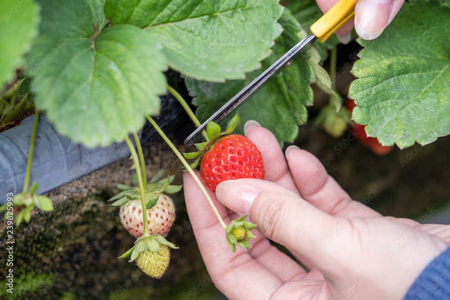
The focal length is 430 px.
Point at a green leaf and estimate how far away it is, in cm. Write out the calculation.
Pixel: (271, 96)
Opposite edges: (197, 116), (312, 72)
Span in pixels = √((312 - 197)² + (116 - 72)²) = 123 px
Actual span ≈ 6.7 cm
Distance from the camera = focal length × actual span / span in pixels = 430 × 6.7 / 123 = 23.4 cm
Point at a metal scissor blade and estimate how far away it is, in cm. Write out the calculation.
Pixel: (254, 86)
Opposite edges: (184, 144), (315, 36)
Span in pixels = √((315 - 184)² + (144 - 36)²) = 170 px
Actual span ≈ 7.8 cm
Distance from the camera = focal length × actual span / span in pixels = 430 × 7.8 / 170 = 19.7 cm
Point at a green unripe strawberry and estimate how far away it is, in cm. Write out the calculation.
Pixel: (154, 261)
Opposite edges: (140, 269), (169, 252)
Span in pixels = √((169 - 140)² + (269 - 252)²) = 34 px
Actual span ≈ 1.5 cm
Distance from the camera = focal length × actual span / span in pixels = 430 × 1.5 / 34 = 19.0 cm
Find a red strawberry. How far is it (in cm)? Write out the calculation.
Pixel: (231, 161)
Opposite edges: (200, 170), (260, 153)
Span in pixels = √((260 - 200)² + (170 - 153)²) = 62 px
Actual span ≈ 2.8 cm
Distance from the camera = focal length × actual span / span in pixels = 430 × 2.8 / 62 = 19.4 cm
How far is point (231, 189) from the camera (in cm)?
18.4
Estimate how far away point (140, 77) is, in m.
0.153
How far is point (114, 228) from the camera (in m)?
0.243
